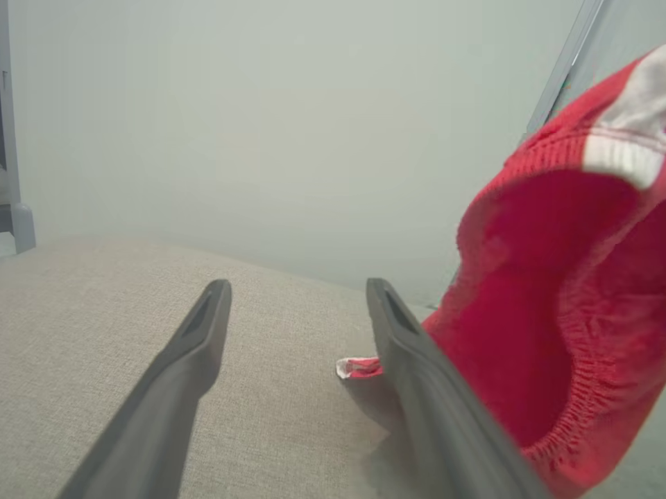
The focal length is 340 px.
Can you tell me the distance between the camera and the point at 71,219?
695 mm

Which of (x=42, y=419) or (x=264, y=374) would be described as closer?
(x=42, y=419)

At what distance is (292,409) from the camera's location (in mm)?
243

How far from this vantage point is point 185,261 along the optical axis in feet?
1.368

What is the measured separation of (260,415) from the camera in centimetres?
23.1

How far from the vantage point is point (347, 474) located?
0.693 feet

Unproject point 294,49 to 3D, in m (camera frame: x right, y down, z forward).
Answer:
(-0.066, -0.343, 0.594)

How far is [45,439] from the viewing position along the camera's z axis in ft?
0.580

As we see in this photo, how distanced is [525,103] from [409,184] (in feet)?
0.785

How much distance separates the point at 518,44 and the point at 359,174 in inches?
13.30

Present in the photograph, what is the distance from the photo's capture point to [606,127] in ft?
0.373

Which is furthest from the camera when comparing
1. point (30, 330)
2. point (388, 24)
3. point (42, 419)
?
point (388, 24)

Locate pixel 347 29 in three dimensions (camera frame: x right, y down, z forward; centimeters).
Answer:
(2.3, -36.8, 58.6)

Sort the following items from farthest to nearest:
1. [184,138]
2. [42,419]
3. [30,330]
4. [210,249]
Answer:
[210,249] → [184,138] → [30,330] → [42,419]

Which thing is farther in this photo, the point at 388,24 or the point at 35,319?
the point at 388,24

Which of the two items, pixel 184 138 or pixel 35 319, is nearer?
pixel 35 319

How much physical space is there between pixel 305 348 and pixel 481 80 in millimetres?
571

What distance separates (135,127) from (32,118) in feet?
0.691

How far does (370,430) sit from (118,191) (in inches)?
26.97

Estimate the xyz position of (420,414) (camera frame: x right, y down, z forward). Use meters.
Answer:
(0.017, 0.033, 0.068)

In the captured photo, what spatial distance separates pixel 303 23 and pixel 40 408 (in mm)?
630

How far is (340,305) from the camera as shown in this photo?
41.1cm

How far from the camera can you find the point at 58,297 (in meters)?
0.289
